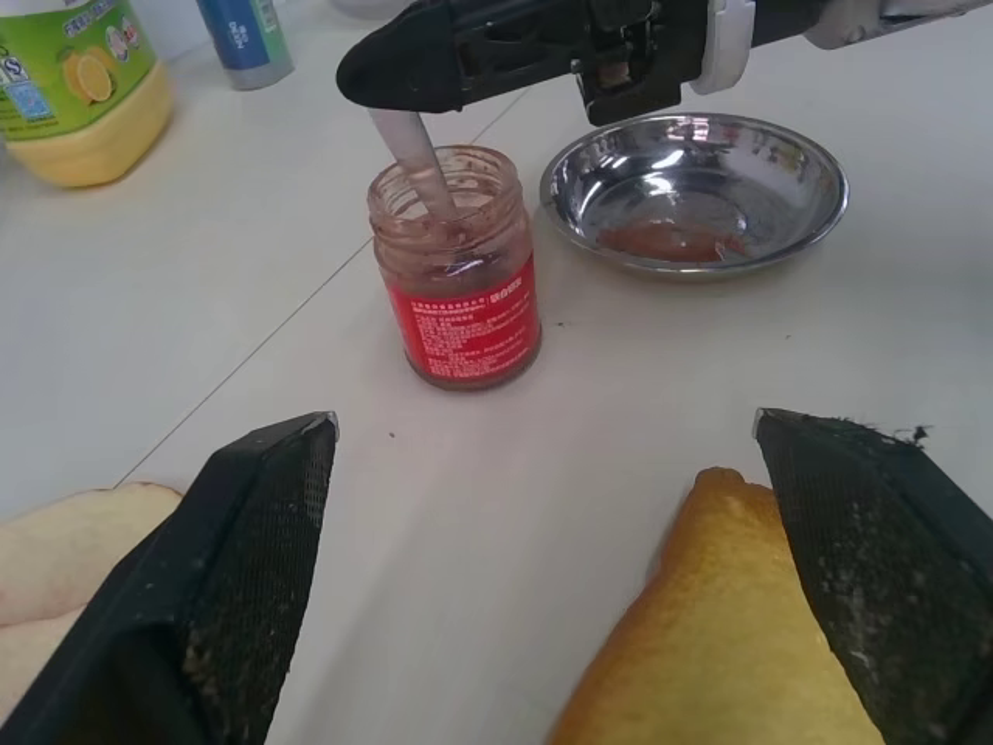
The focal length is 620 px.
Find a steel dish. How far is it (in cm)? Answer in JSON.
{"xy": [692, 191], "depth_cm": 32.3}
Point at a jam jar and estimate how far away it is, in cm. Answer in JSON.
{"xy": [455, 267], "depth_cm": 20.5}
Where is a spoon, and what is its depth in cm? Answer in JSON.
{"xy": [410, 146], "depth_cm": 19.3}
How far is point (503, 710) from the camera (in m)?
0.177
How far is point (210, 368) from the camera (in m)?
0.295
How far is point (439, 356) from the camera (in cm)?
23.5
